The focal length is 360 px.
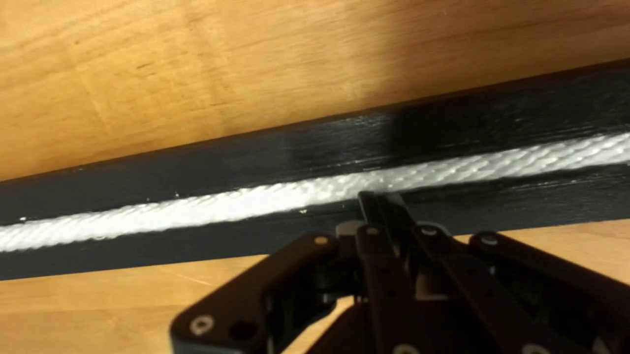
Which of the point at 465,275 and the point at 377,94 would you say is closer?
the point at 465,275

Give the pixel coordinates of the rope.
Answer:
(162, 217)

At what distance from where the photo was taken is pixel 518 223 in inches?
6.72

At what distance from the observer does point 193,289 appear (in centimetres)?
30.5

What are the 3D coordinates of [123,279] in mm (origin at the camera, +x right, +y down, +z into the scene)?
(-169, 87, 316)

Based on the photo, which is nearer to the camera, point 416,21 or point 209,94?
point 416,21

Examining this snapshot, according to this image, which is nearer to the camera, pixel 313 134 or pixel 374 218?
pixel 374 218

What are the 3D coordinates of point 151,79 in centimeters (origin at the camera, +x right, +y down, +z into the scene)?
(-10.9, -6.6, 23.7)

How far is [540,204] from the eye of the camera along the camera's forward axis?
16.5 cm

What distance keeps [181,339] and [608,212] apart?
0.181m

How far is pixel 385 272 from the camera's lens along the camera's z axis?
9.7 cm

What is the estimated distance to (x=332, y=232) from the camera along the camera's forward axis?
18.7cm

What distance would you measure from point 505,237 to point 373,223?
0.044m

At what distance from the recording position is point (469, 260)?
0.337ft

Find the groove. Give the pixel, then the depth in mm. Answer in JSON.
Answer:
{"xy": [517, 181], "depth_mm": 163}

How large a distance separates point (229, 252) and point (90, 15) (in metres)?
0.174

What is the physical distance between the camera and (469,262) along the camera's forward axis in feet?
0.333

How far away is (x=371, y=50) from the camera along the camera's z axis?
0.670ft
